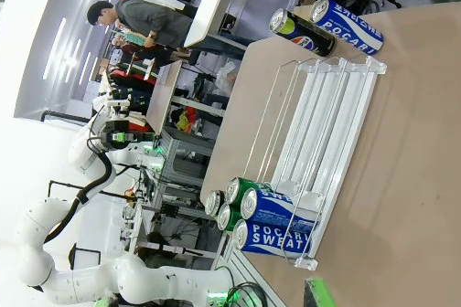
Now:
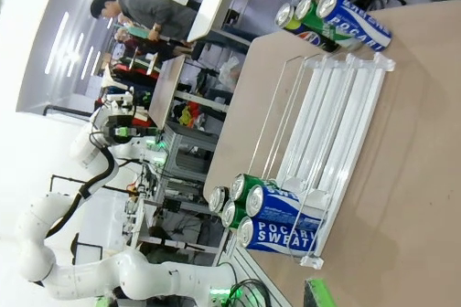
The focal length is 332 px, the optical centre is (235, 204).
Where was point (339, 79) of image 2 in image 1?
[332, 82]
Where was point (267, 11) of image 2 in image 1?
[263, 15]
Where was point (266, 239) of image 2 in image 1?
[261, 241]
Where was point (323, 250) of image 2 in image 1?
[317, 252]
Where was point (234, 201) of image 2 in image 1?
[229, 204]
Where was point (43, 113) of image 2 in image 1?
[41, 119]
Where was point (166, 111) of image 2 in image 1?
[163, 117]
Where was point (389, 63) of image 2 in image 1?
[381, 66]
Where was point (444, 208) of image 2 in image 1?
[435, 209]
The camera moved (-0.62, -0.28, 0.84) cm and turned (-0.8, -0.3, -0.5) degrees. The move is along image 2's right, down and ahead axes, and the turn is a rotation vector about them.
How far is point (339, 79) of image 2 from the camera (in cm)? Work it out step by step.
Match in image 1: (332, 82)
Lens distortion: too large to triangulate
Estimated depth ~ 59.3 cm
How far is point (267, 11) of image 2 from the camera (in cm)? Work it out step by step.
Match in image 1: (263, 15)
Lens distortion: too large to triangulate
Estimated depth ~ 345.1 cm
